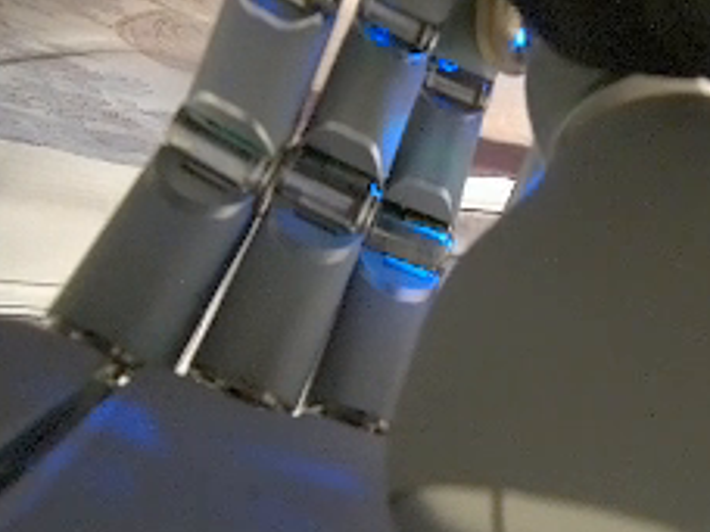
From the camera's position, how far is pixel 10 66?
416 millimetres

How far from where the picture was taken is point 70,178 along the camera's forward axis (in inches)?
17.67

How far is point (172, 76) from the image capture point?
0.44 metres

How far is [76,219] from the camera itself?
1.517 feet

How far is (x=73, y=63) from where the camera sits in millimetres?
423
